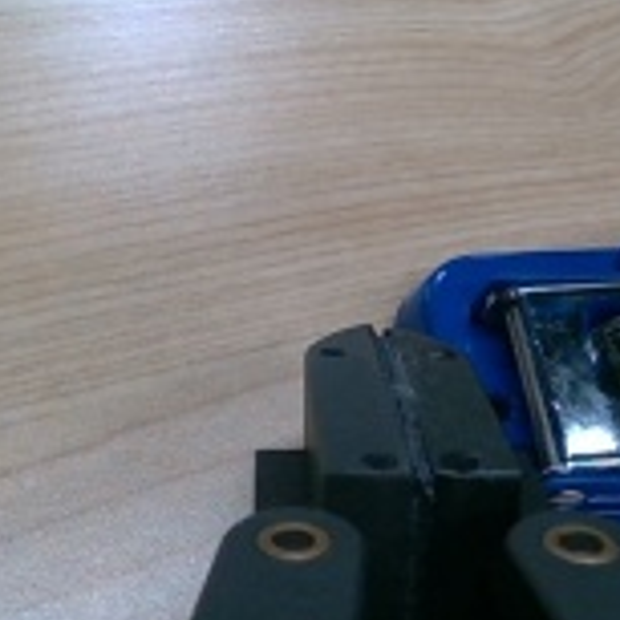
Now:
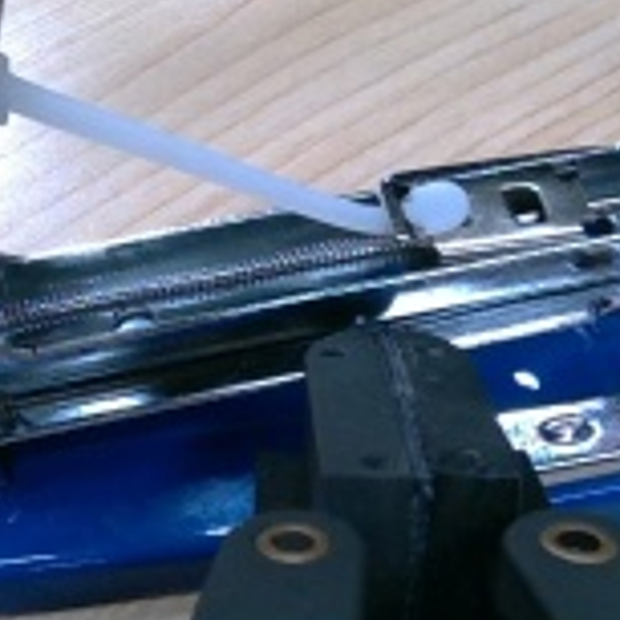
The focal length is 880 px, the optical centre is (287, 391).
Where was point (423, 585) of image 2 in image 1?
moved
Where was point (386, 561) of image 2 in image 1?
moved
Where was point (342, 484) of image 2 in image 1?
on the gripper
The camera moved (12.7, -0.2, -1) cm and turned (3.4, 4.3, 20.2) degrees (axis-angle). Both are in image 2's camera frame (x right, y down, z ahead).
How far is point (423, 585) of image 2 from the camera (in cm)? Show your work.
Match in image 1: it moved, so can't triangulate
Depth: about 7.7 cm
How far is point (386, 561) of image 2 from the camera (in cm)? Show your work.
Match in image 1: it moved, so can't triangulate
Depth: about 7.6 cm
